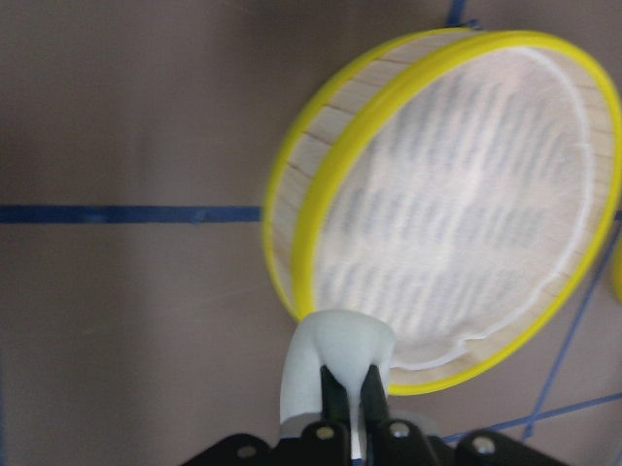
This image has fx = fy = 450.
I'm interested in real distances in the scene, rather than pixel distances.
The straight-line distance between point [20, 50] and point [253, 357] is 21.9 centimetres.
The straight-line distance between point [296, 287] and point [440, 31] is 16.3 centimetres.
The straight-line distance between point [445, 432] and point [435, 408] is 4.2 centimetres.
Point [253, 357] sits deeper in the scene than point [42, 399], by 4.7 centimetres.
